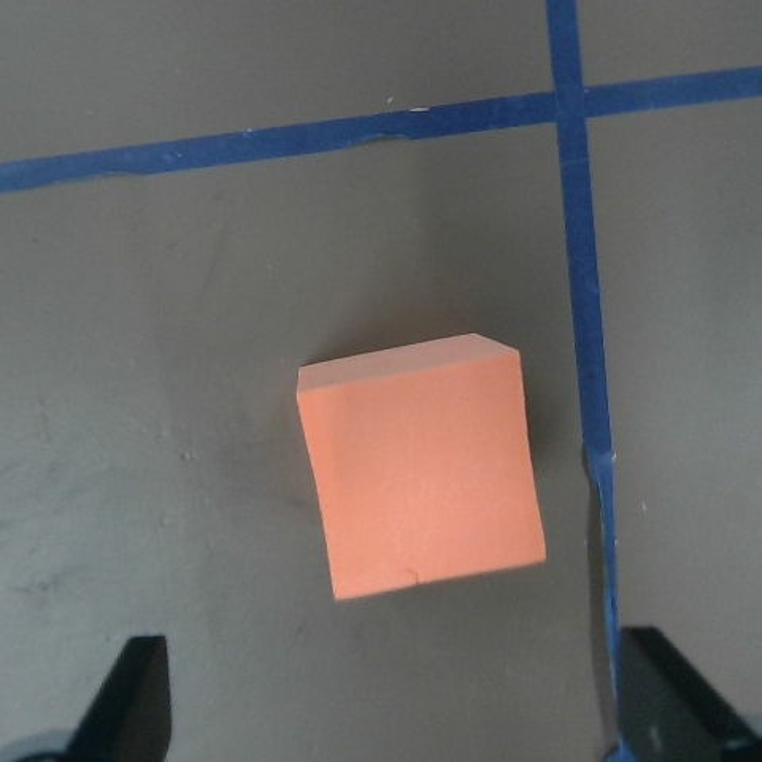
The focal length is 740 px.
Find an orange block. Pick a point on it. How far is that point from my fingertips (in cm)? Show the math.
Where the fingertips would meet: pixel (388, 648), depth ~ 16.0 cm
Orange block: pixel (423, 465), depth ~ 20.3 cm
Ahead = object depth - fingertip depth = 20.3 - 16.0 = 4.3 cm
Right of the fingertips ~ 1.3 cm
Down from the fingertips ~ -3.5 cm
Distance = sqrt(ahead**2 + right**2 + down**2) = sqrt(4.3**2 + 1.3**2 + (-3.5)**2) = 5.7 cm
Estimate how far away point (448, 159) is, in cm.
24.4
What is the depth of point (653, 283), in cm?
25.1
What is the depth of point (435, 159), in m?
0.244
